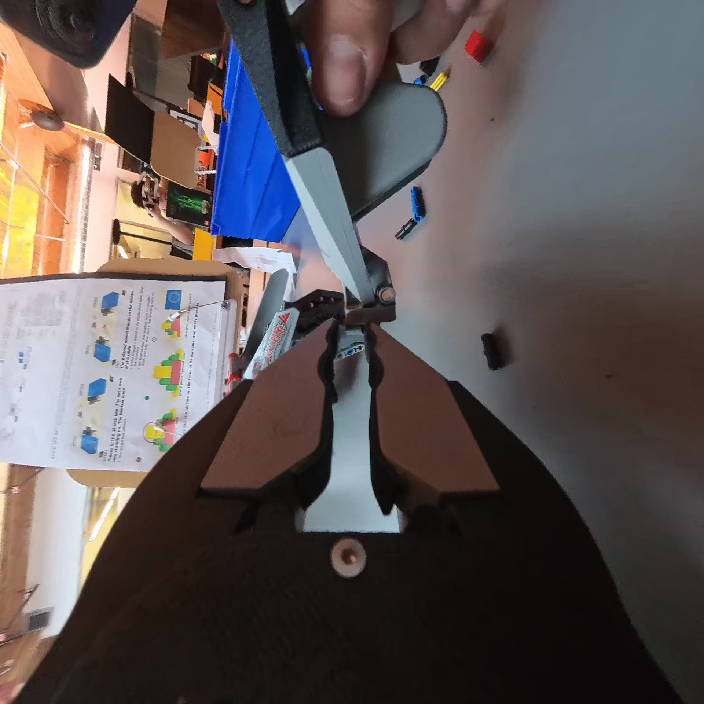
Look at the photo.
Of the printed instruction sheet at [114, 373] and the spot at pixel [143, 195], the one nearer the lens is the printed instruction sheet at [114, 373].
Straight-line distance, the spot at pixel [241, 162] to the printed instruction sheet at [114, 373]: 35.3 centimeters.
Relative to the camera, the spot at pixel [29, 526] sits at a depth of 467.8 centimeters.
